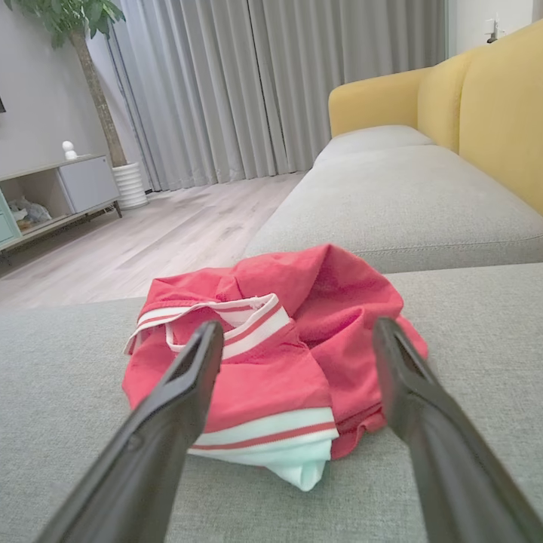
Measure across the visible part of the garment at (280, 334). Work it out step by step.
Actual span ≈ 15.1 cm
Endpoints: (207, 456), (334, 245)
Span in the image = sqrt((334 - 207)^2 + (456 - 245)^2) = 246 px
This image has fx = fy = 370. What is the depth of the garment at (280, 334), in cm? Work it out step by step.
Depth = focal length * actual span / span in the image = 370 * 15.1 / 246 = 22.7 cm
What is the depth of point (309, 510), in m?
0.186
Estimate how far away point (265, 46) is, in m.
3.211
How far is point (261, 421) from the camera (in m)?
0.182
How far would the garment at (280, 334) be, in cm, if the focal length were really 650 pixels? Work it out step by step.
Depth = focal length * actual span / span in the image = 650 * 15.1 / 246 = 39.9 cm
